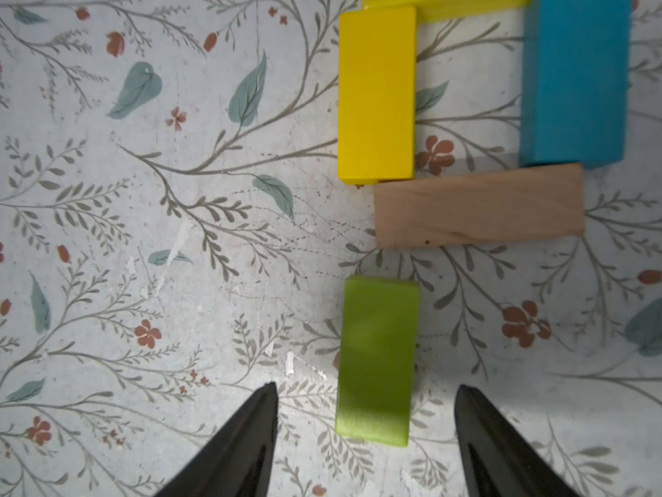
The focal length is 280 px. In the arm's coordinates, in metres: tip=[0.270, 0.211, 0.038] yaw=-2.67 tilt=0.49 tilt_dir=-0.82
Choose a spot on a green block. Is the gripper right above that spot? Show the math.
Green block: at (376, 361)
Spot straight below the gripper: (377, 381)
Error right in the image ≈ -0.001 m
Error up in the image ≈ 0.007 m
Image right, in the arm's axes = (cos(yaw), sin(yaw)) = (cos(-2.67), sin(-2.67)) = (-0.891, -0.454)
Image up, in the arm's axes = (-sin(yaw), cos(yaw)) = (0.454, -0.891)
Move = error right × image right + error up × image up = -0.001 × (-0.891, -0.454) + 0.007 × (0.454, -0.891) = (0.004, -0.006) m
Target = tip + move = (0.270, 0.211) + (0.004, -0.006) = (0.274, 0.205) m
Length of the move = √(0.004² + (-0.006)²) = 0.007 m
Lined up (within 0.02 m)? 0.007 < 0.02, so yes
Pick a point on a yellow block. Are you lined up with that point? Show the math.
Yellow block: at (376, 94)
Spot straight below the gripper: (377, 381)
Error right in the image ≈ -0.001 m
Error up in the image ≈ 0.104 m
Image right, in the arm's axes = (cos(yaw), sin(yaw)) = (cos(-2.67), sin(-2.67)) = (-0.891, -0.454)
Image up, in the arm's axes = (-sin(yaw), cos(yaw)) = (0.454, -0.891)
Move = error right × image right + error up × image up = -0.001 × (-0.891, -0.454) + 0.104 × (0.454, -0.891) = (0.048, -0.092) m
Target = tip + move = (0.270, 0.211) + (0.048, -0.092) = (0.318, 0.119) m
Length of the move = √(0.048² + (-0.092)²) = 0.104 m
Lined up (within 0.02 m)? 0.104 ≥ 0.02, so no
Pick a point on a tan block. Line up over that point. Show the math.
Tan block: at (480, 206)
Spot straight below the gripper: (377, 381)
Error right in the image ≈ 0.037 m
Error up in the image ≈ 0.064 m
Image right, in the arm's axes = (cos(yaw), sin(yaw)) = (cos(-2.67), sin(-2.67)) = (-0.891, -0.454)
Image up, in the arm's axes = (-sin(yaw), cos(yaw)) = (0.454, -0.891)
Move = error right × image right + error up × image up = 0.037 × (-0.891, -0.454) + 0.064 × (0.454, -0.891) = (-0.004, -0.074) m
Target = tip + move = (0.270, 0.211) + (-0.004, -0.074) = (0.266, 0.137) m
Length of the move = √((-0.004)² + (-0.074)²) = 0.074 m
Lined up before moving (within 0.02 m)? 0.074 ≥ 0.02, so no
